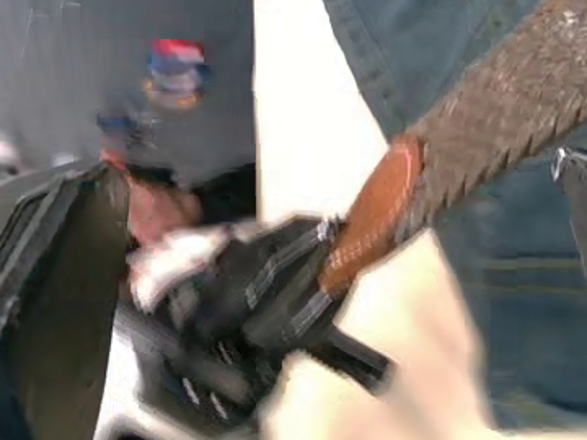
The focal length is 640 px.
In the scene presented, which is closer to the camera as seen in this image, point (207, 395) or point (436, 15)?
point (207, 395)

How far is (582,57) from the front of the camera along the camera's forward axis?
111 millimetres

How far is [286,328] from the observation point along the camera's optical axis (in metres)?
0.190

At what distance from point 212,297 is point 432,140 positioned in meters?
0.093

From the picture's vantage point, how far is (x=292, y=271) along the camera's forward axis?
0.187 meters

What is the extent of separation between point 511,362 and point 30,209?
0.630 ft

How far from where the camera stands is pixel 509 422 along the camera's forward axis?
23.6cm

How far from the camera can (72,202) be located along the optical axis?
3.00 inches

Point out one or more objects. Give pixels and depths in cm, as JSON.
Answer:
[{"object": "strap", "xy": [569, 54], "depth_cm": 11.3}]

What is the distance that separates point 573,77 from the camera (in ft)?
0.368

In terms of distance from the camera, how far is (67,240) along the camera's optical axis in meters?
0.073

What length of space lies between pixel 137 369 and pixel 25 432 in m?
0.153

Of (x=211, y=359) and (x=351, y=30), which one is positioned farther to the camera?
(x=351, y=30)

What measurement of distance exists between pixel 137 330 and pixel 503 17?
168mm

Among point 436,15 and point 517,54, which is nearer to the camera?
point 517,54

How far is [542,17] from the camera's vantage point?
12.0 centimetres

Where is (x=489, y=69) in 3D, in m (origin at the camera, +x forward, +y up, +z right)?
(0.128, 0.031, 0.041)

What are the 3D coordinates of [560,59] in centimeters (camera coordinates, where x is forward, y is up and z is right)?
(11.5, 3.0, 5.0)
